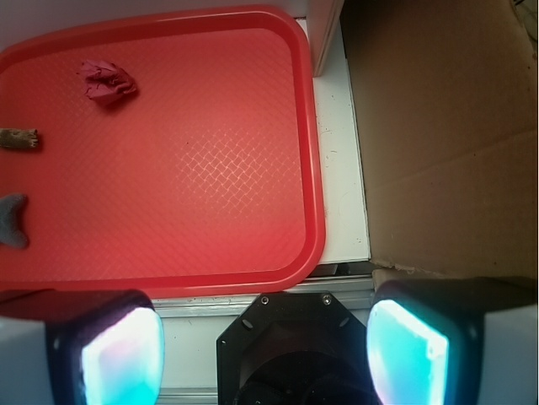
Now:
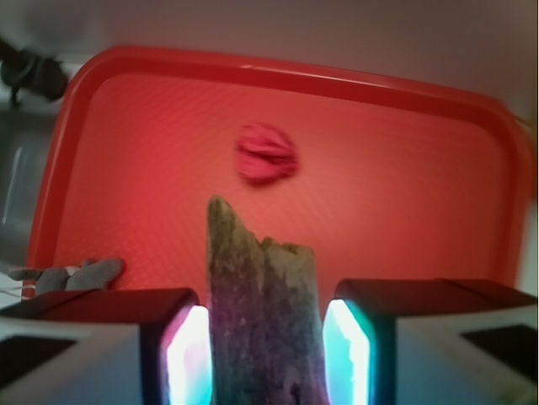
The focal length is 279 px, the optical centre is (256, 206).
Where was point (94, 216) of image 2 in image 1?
[1, 169]
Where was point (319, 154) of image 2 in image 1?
[153, 78]
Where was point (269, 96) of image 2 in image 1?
[111, 48]
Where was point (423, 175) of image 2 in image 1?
[230, 72]
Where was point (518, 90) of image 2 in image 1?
out of view
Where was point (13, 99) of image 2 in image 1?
out of view
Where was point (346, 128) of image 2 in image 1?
[169, 55]
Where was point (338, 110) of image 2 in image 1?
[162, 44]
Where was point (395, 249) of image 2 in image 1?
[221, 129]
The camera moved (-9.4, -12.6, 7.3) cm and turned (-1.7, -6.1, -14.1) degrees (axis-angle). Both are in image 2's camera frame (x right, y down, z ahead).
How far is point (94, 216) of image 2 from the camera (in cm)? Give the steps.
Same point in image 1: (1, 169)
Lens distortion: too large to triangulate
Depth ≈ 24.7 cm
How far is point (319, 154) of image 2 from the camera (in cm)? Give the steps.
Same point in image 1: (153, 78)
Lens distortion: small
Corrected for the turn = (153, 78) rotated by (1.7, 6.1, 14.1) degrees = (218, 54)
Shift in x = 218 - 319 = -101 px
Pixels from centre = 218 - 256 = -38 px
Depth = (focal length * move right - pixels from centre * move ahead) / shift = (279 * (-9.4) - (-38) * 7.3) / (-101) = (-2622.6 - (-277.4)) / (-101) = -2345.2 / (-101) = 23.2 cm
